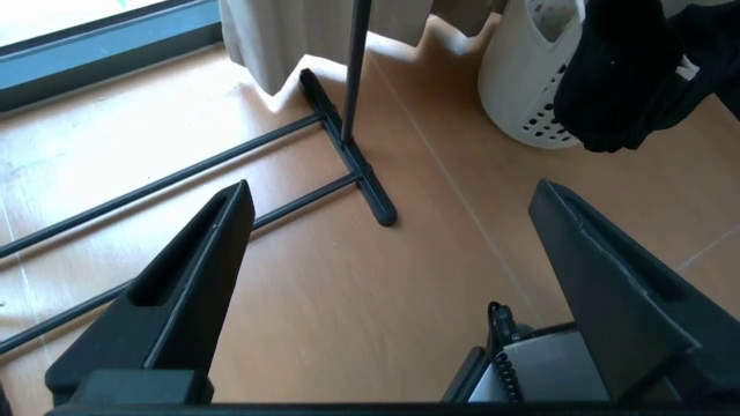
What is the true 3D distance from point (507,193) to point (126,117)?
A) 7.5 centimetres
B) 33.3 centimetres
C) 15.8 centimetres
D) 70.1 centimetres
D) 70.1 centimetres
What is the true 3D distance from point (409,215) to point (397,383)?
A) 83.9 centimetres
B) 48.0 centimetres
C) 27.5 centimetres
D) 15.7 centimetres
C) 27.5 centimetres
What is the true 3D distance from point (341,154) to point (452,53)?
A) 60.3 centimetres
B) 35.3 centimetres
B) 35.3 centimetres
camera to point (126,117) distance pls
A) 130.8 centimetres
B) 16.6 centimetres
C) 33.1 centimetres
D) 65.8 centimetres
D) 65.8 centimetres
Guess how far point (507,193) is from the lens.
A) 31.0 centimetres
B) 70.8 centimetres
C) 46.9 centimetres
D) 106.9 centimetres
B) 70.8 centimetres
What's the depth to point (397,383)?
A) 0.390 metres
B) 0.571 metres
B) 0.571 metres
